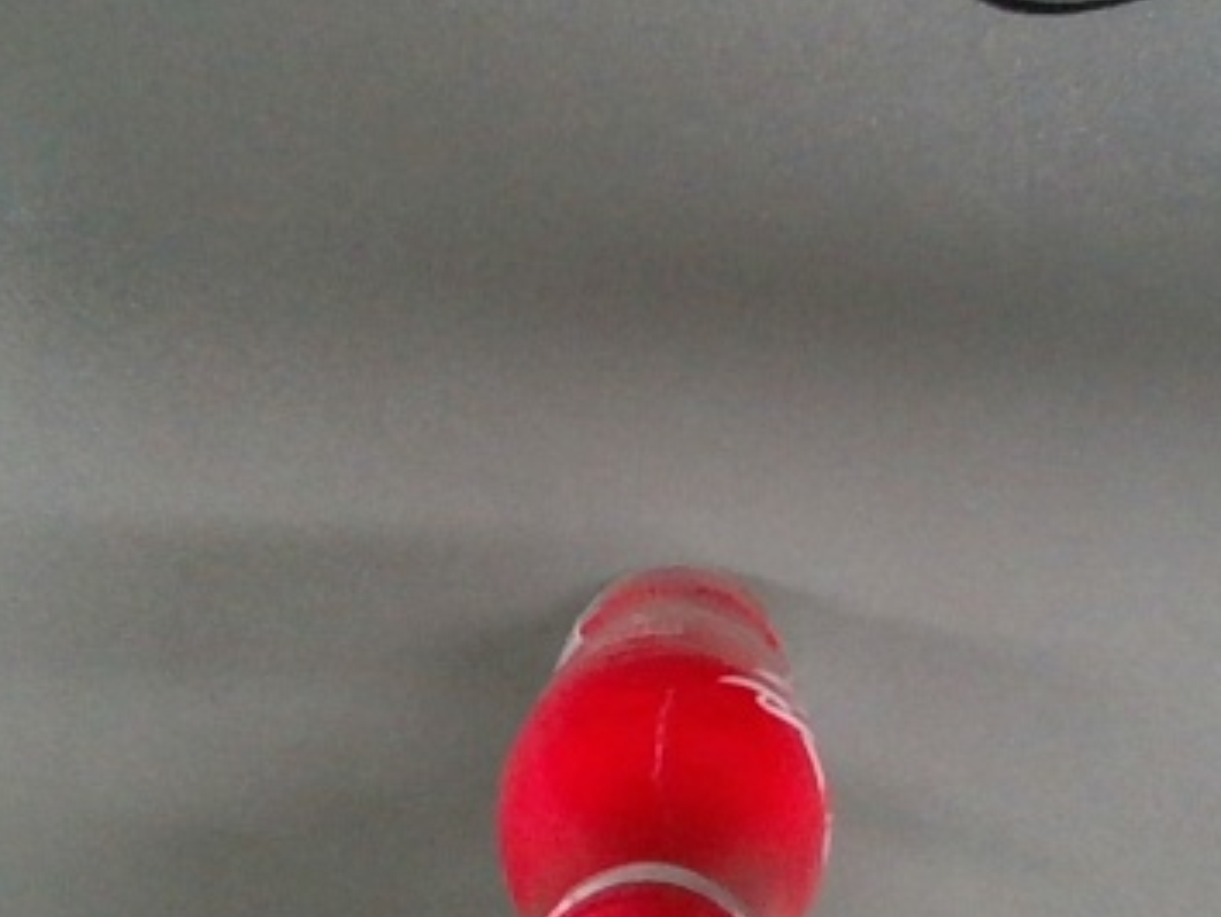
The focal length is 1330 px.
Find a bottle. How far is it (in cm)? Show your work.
Location: (663, 794)
Edges: (508, 879), (819, 879)
Apparent size = 819 - 508 = 311 px
True size: about 4.3 cm
Distance = focal length * true size / apparent size = 1330 * 4.3 / 311 = 18.4 cm
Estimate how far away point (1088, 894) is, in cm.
31.4
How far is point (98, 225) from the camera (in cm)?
29.4
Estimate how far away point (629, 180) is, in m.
0.29
